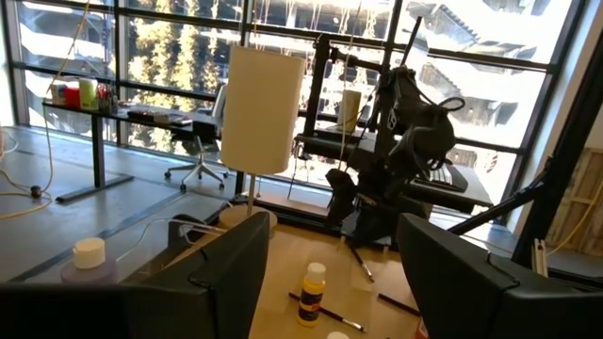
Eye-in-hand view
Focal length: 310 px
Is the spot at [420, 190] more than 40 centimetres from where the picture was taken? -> Yes
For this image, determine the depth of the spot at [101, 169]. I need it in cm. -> 271 centimetres
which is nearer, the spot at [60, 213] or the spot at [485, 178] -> The spot at [60, 213]
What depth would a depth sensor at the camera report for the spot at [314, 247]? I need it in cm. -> 72 centimetres
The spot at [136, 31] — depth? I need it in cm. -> 349 centimetres
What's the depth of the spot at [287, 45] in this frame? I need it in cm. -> 325 centimetres
